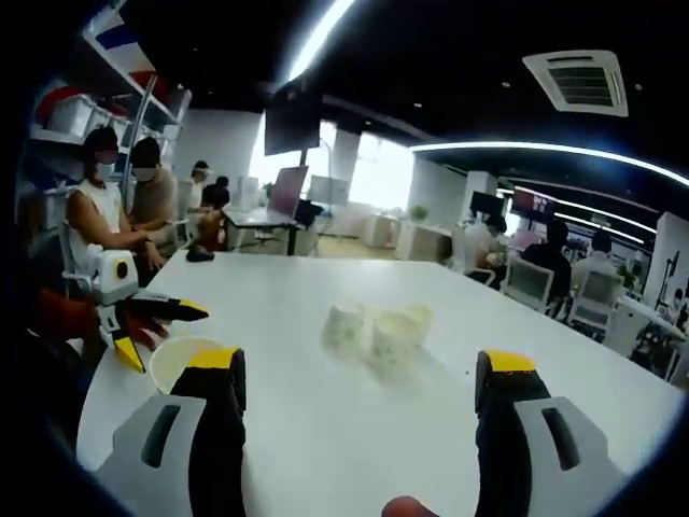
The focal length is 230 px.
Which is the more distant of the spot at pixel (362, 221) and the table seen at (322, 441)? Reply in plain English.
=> The spot at pixel (362, 221) is the farther one.
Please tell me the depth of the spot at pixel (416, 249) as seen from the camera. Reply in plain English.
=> That's 4.00 meters.
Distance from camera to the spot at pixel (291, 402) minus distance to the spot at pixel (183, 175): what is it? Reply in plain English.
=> Close to -3.20 meters.
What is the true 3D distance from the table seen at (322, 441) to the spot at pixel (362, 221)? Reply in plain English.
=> 5.40 meters
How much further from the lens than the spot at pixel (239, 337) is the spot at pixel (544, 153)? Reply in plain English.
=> Roughly 2.64 meters.
